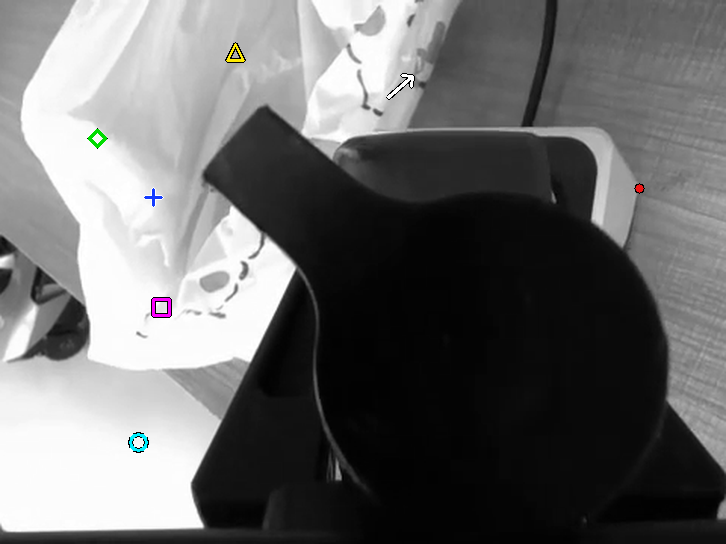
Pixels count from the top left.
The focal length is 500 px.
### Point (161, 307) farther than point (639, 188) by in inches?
About 2.0 inches

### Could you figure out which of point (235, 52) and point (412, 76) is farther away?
Point (235, 52)

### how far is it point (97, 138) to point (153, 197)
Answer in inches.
About 1.9 inches

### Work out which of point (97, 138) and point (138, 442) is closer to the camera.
Point (97, 138)

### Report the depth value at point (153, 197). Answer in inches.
About 13.1 inches

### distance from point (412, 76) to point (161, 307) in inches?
About 6.4 inches

